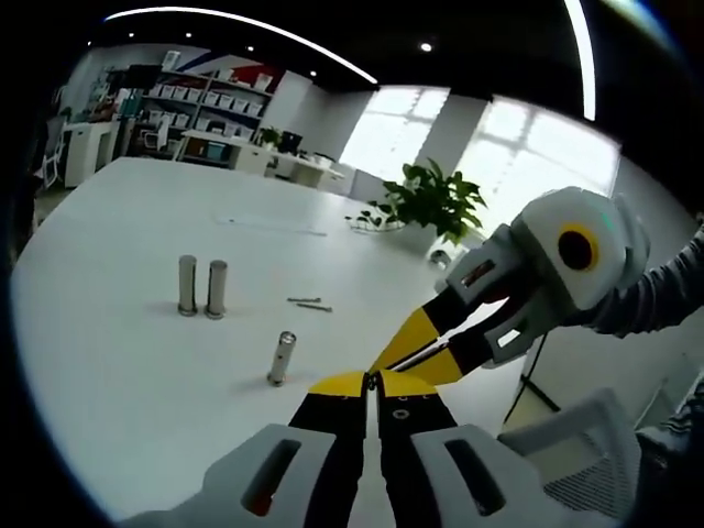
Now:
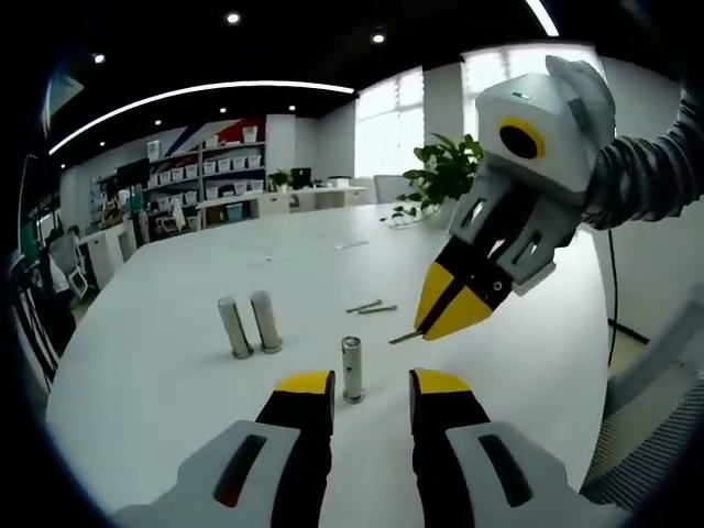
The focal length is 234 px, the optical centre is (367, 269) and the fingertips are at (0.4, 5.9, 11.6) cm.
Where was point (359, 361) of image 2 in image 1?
[290, 353]
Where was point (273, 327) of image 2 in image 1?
[221, 295]
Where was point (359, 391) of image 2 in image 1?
[281, 376]
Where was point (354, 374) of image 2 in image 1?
[283, 363]
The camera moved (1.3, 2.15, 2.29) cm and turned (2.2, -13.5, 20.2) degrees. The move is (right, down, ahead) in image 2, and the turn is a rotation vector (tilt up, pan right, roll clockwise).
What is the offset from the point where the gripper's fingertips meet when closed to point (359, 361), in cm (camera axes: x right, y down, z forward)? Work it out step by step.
Match in image 1: (290, 353)
Lens distortion: too large to triangulate
Estimated depth: about 15.4 cm
Right of the camera: about -0.6 cm
Down from the camera: about 6.4 cm
Offset = (right, down, depth) - fingertips = (-0.6, 6.4, 15.4) - (0.4, 5.9, 11.6) = (-1.0, 0.5, 3.8) cm
Between the fingers? no
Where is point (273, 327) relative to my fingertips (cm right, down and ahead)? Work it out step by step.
Match in image 1: (221, 295)
Lens distortion: too large to triangulate
Estimated depth: about 21.5 cm
Right of the camera: about -9.4 cm
Down from the camera: about 5.8 cm
Offset = (right, down, depth) - fingertips = (-9.4, 5.8, 21.5) - (0.4, 5.9, 11.6) = (-9.8, -0.1, 9.9) cm
Between the fingers? no
